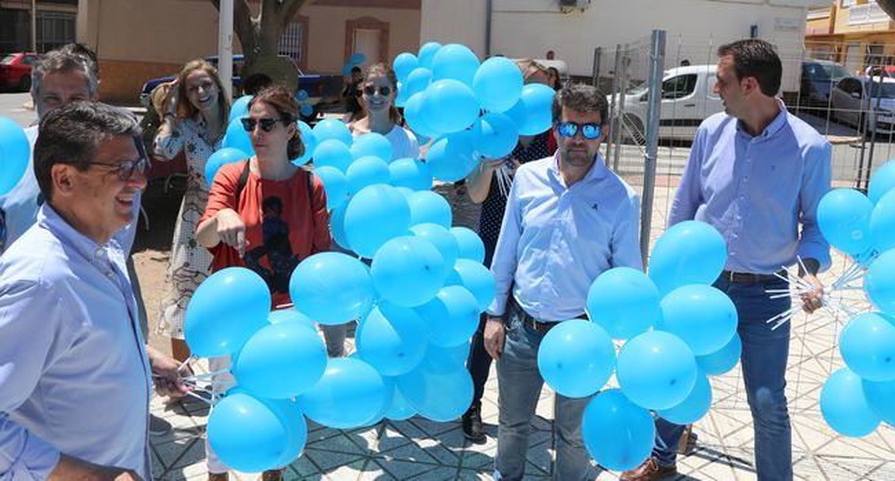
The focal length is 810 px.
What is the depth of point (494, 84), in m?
3.508
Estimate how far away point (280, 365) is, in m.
2.326
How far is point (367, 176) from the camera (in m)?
3.541
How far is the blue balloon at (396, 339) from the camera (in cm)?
271.5
